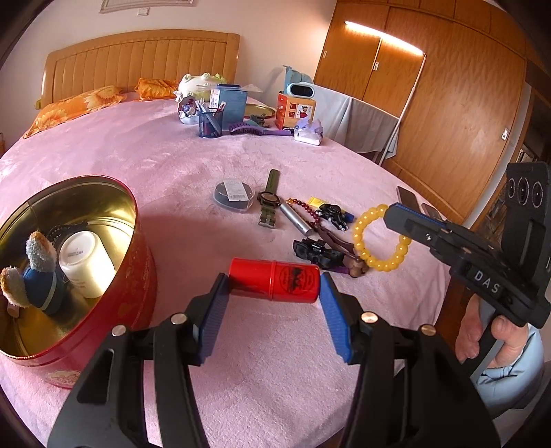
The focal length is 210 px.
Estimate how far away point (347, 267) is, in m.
0.293
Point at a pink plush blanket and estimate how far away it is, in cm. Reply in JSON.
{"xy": [274, 383], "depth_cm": 15.1}
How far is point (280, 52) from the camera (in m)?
1.657
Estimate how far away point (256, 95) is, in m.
1.892
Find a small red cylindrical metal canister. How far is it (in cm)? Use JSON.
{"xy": [259, 279], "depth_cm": 11.8}
